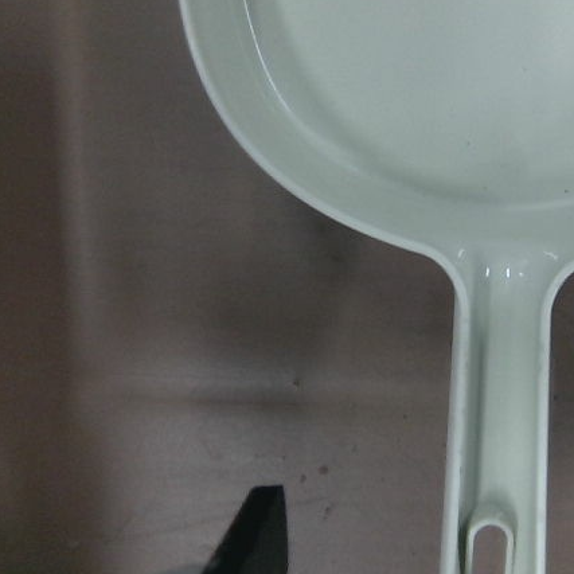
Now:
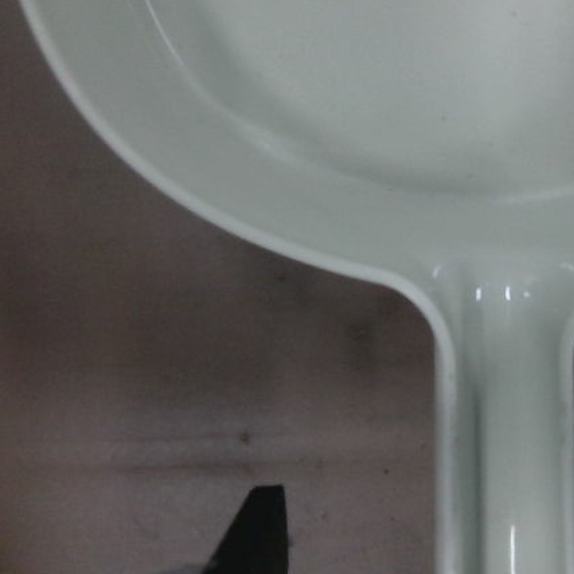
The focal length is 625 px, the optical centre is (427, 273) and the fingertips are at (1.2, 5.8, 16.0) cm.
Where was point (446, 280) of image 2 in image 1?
[466, 260]
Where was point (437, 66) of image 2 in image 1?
[466, 104]
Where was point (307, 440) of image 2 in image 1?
[345, 387]
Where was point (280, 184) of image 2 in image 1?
[345, 185]
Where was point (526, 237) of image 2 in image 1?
[523, 234]
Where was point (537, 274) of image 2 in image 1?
[528, 259]
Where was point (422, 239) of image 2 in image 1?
[449, 231]
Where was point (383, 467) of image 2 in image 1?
[403, 412]
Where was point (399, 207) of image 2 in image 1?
[431, 208]
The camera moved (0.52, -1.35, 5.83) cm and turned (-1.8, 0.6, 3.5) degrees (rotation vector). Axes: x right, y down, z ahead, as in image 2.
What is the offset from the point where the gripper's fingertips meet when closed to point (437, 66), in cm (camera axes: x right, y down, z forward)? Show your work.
Same point in image 1: (466, 104)
Lens distortion: small
With the camera's turn undone = (466, 104) rotated by (1.8, -0.6, -3.5) degrees = (449, 81)
Disparity in y = 81 − 66 = 15 px
Pixels from centre = 81 − 273 = -192 px
Depth = (focal length × move down − pixels from centre × move ahead) / disparity = (625 × (-1.35) − (-192) × 5.83) / 15 = (-843.75 − (-1119.36)) / 15 = 275.61 / 15 = 18.4 cm
Right of the camera = (x − centre x) × depth / focal length = (437 − 427) × 18.4 / 625 = 0.3 cm
Down from the camera = (y − centre y) × depth / focal length = (66 − 273) × 18.4 / 625 = -6.1 cm
From the fingertips = (right, down, depth) − fingertips = (0.3, -6.1, 18.4) − (1.2, 5.8, 16.0) = (-0.9, -11.9, 2.4) cm
Between the fingers? no
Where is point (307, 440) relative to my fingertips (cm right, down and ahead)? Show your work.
Same point in image 1: (345, 387)
Lens distortion: small
With the camera's turn undone = (345, 387) rotated by (1.8, -0.6, -3.5) degrees = (345, 372)
Disparity in y = 372 − 440 = -68 px
Pixels from centre = 372 − 273 = 99 px
Depth = (focal length × move down − pixels from centre × move ahead) / disparity = (625 × (-1.35) − 99 × 5.83) / (-68) = (-843.75 − 577.17) / (-68) = -1420.92 / (-68) = 20.9 cm
Right of the camera = (x − centre x) × depth / focal length = (307 − 427) × 20.9 / 625 = -4.0 cm
Down from the camera = (y − centre y) × depth / focal length = (440 − 273) × 20.9 / 625 = 5.6 cm
From the fingertips = (right, down, depth) − fingertips = (-4.0, 5.6, 20.9) − (1.2, 5.8, 16.0) = (-5.2, -0.2, 4.9) cm
Between the fingers? no
